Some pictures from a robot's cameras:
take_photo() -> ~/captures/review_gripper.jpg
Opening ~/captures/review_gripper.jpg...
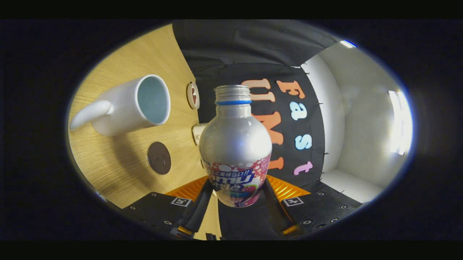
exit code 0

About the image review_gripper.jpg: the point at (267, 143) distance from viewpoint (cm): 10
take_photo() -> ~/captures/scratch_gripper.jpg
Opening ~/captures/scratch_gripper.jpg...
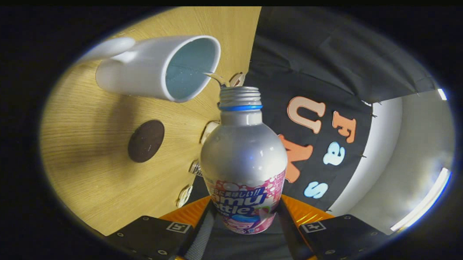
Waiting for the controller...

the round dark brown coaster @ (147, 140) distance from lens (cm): 23
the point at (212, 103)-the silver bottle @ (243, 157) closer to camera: silver bottle @ (243, 157)
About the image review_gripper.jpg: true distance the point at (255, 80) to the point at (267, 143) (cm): 84
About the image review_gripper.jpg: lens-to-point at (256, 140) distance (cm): 9
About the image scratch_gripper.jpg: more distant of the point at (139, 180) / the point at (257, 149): point at (139, 180)
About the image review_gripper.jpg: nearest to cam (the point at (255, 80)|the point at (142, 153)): point at (142, 153)
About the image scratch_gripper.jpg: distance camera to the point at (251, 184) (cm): 8
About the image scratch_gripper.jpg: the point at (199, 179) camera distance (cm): 83
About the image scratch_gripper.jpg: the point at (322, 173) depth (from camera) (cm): 78
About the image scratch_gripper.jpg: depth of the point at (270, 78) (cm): 79
